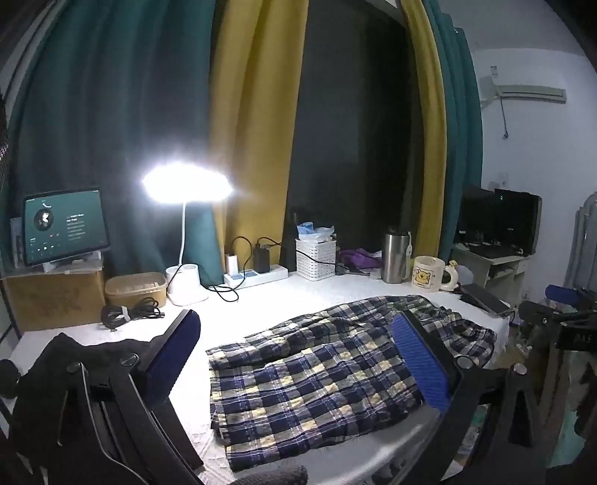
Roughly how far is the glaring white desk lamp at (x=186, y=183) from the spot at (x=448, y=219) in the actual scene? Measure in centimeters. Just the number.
105.9

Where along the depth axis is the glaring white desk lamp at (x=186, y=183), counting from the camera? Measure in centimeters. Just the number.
39.3

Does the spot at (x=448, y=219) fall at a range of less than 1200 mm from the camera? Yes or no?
yes

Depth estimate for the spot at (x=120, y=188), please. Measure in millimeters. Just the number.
417

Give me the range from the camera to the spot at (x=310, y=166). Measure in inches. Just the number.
29.7

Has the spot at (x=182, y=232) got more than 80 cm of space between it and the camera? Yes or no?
no

